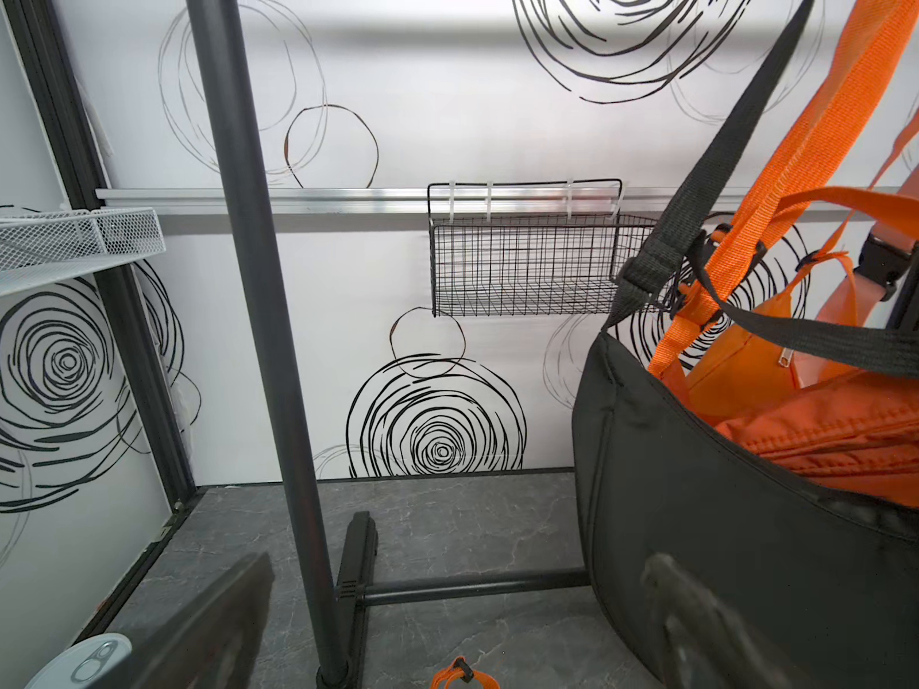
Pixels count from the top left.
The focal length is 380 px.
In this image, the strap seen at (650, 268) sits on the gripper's right.
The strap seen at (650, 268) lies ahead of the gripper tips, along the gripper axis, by 163 mm.
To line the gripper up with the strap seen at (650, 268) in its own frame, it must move 24 mm up.
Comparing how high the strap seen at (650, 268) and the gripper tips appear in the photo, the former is higher.
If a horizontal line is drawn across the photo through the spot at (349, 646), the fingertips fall above it.
